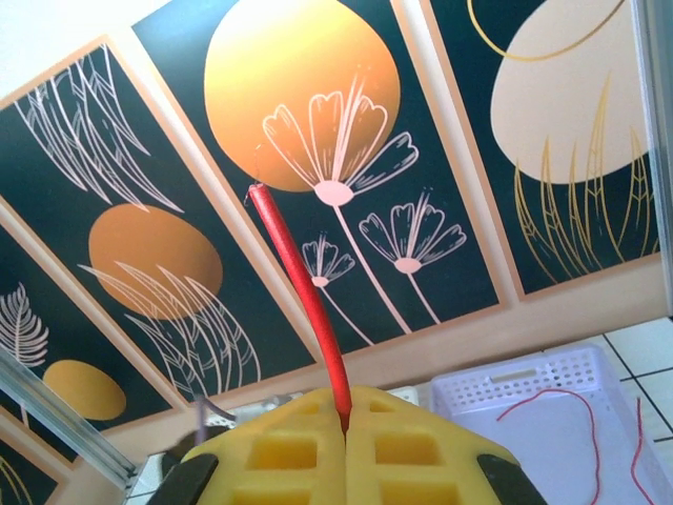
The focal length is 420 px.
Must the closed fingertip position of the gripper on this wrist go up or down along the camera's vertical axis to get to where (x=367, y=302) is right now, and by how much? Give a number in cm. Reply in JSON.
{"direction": "down", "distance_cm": 4.4}

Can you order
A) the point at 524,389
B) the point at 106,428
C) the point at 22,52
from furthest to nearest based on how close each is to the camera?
the point at 106,428 → the point at 524,389 → the point at 22,52

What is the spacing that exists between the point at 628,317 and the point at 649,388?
141 mm

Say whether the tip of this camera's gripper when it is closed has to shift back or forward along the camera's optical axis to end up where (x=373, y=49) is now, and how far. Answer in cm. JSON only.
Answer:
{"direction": "forward", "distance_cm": 43.0}

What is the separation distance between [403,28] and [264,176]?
0.27 metres

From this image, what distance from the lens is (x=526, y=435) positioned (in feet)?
2.01

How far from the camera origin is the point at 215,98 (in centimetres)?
56.3

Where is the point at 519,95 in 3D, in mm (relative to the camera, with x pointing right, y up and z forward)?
(240, 211, 539)

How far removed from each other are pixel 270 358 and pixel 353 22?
1.907 ft

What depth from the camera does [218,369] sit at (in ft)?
2.69

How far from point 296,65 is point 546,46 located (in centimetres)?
31.4

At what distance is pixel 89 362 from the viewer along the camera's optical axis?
833mm

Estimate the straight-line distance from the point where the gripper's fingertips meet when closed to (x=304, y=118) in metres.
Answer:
0.53

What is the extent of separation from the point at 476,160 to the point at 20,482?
3.349ft

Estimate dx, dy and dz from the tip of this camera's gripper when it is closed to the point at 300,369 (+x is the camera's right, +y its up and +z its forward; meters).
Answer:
(-0.072, -0.184, 0.713)

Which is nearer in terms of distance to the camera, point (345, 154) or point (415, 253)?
point (345, 154)

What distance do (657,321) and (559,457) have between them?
0.29 m

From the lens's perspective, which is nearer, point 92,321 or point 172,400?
point 92,321

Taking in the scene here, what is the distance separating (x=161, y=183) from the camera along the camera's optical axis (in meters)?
0.63

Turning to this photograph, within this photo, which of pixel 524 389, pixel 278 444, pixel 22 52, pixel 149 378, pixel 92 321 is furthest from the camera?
pixel 149 378

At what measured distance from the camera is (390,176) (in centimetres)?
60.4

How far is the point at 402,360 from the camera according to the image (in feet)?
2.56

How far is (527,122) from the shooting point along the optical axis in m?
0.56

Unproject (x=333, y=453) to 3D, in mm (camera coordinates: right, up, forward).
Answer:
(0, -31, 65)

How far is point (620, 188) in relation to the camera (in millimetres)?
594

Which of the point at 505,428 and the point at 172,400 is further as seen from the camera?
the point at 172,400

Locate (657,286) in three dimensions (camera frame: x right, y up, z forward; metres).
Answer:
(0.523, -0.048, 0.669)
